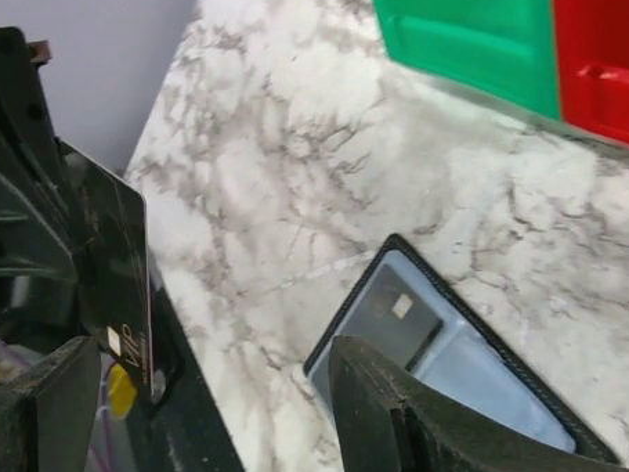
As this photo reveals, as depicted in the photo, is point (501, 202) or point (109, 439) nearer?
point (501, 202)

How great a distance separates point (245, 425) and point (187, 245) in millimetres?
203

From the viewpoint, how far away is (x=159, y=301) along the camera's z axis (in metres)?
0.576

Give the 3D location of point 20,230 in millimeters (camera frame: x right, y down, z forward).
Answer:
(-121, -3, 234)

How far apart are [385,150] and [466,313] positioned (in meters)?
0.122

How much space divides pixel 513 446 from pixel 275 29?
0.484 meters

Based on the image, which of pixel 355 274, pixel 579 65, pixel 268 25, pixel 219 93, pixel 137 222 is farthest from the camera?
pixel 219 93

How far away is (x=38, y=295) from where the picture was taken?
0.482m

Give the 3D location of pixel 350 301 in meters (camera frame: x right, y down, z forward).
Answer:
(0.020, 0.038, 0.348)

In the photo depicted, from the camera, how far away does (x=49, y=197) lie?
22.3 cm

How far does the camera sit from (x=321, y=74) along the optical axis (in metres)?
0.444

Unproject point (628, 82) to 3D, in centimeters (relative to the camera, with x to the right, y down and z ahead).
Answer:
(10.0, -4.9, 20.7)

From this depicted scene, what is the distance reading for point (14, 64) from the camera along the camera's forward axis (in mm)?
248

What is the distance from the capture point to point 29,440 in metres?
0.090

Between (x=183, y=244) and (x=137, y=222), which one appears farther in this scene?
(x=183, y=244)

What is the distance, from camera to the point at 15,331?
47.4 cm

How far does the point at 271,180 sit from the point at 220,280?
93mm

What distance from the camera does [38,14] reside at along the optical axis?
660 millimetres

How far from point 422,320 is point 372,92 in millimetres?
162

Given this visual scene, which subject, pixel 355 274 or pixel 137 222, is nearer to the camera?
pixel 137 222

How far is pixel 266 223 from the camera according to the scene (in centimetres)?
45.2

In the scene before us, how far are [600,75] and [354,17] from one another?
0.795 feet

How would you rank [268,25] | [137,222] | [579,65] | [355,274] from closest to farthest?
1. [137,222]
2. [579,65]
3. [355,274]
4. [268,25]
